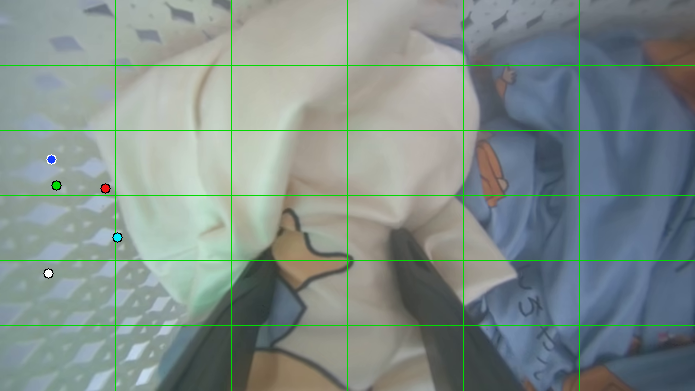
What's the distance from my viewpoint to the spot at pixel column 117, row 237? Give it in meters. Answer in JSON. {"answer_m": 0.116}
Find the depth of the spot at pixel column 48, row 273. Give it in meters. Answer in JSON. {"answer_m": 0.091}
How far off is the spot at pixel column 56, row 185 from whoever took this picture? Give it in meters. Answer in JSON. {"answer_m": 0.091}
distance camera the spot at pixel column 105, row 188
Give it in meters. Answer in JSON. {"answer_m": 0.109}
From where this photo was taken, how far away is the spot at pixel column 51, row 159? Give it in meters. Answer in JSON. {"answer_m": 0.088}
